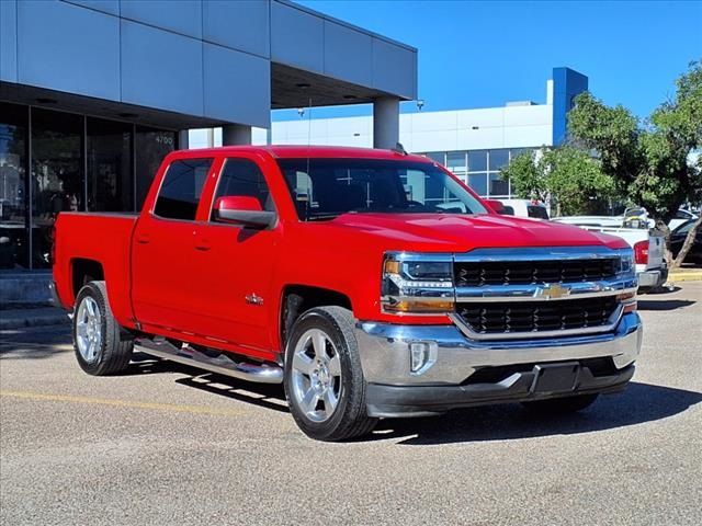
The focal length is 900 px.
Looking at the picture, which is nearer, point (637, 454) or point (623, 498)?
point (623, 498)

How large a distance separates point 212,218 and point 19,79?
9730 mm

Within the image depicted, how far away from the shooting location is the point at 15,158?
18.8m

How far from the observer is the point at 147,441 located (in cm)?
617

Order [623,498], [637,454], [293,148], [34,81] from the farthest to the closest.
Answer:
[34,81] > [293,148] > [637,454] > [623,498]

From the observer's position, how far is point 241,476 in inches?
209

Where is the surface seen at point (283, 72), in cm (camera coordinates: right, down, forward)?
(-165, -466, 2206)

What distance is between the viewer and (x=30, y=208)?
19.0m

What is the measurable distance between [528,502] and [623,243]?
233cm

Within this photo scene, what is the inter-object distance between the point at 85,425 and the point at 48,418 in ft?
1.51

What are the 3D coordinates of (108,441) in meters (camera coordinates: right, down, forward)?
(-1.66, 1.22, 6.17)

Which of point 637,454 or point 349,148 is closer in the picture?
point 637,454

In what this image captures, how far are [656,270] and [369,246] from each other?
1029 cm

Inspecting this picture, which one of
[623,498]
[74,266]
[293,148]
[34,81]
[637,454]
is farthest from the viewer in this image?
[34,81]

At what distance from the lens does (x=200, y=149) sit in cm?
796

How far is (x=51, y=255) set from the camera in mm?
9797

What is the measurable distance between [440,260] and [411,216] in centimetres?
108

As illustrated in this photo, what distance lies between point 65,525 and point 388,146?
21.8 m

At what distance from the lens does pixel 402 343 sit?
5.39 meters

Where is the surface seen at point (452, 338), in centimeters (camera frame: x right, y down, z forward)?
(61, 45, 543)

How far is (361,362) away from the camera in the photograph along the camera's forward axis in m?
5.61

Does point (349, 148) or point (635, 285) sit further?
point (349, 148)

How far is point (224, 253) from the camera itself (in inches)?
269
